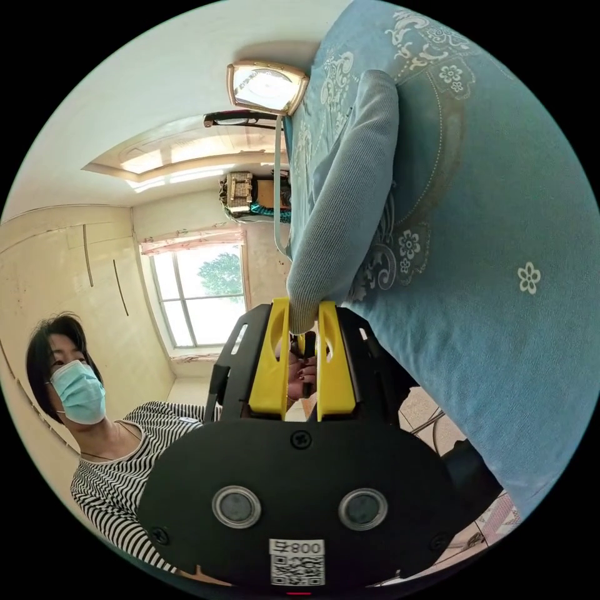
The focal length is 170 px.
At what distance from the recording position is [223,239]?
135.32 inches

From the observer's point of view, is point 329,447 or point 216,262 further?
point 216,262

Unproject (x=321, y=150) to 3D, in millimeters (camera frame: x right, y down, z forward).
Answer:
(72, -578, 506)

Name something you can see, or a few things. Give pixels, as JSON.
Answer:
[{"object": "bed cover", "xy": [500, 219]}, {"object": "garment", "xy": [350, 187]}]

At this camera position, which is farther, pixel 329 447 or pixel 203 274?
pixel 203 274

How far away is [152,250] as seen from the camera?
3.13 m

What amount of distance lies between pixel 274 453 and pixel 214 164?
298.6cm

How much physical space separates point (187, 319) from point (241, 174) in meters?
3.90

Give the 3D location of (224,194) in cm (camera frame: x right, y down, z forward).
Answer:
(-130.0, -185.0, 242.1)

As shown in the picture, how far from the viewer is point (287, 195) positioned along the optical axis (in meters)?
2.56

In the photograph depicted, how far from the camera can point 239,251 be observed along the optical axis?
11.934 feet

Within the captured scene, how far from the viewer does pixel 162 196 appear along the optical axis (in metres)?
2.65

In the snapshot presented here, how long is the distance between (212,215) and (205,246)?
692 mm

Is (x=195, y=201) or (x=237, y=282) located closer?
(x=195, y=201)

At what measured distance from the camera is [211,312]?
435.3 centimetres

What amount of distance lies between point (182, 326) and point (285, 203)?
4307 mm

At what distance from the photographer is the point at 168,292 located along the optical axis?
3903mm

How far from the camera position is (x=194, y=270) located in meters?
3.75
